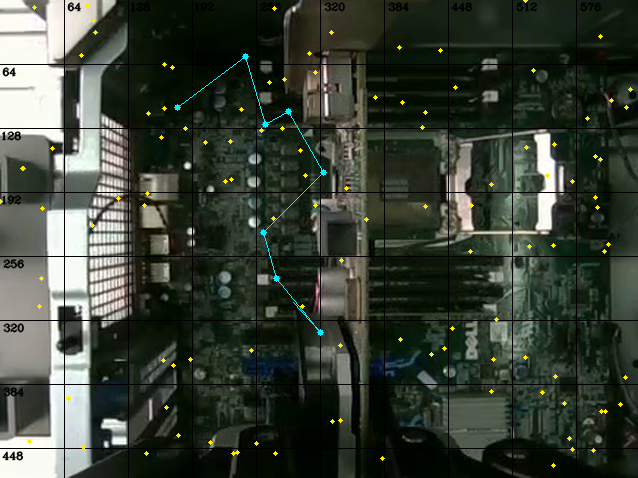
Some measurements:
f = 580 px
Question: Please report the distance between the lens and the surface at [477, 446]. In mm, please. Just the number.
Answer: 382

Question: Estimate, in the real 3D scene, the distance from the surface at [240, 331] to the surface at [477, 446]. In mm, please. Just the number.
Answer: 172

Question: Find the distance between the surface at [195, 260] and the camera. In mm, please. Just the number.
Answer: 379

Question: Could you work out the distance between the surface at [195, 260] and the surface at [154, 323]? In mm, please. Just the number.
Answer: 50

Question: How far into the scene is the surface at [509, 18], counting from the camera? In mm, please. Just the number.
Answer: 328

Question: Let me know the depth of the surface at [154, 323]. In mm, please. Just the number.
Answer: 352

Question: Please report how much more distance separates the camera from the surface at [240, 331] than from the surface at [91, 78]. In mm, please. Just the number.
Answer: 138

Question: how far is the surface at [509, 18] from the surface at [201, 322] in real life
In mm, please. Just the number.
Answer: 266

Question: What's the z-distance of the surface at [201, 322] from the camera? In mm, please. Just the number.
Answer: 382

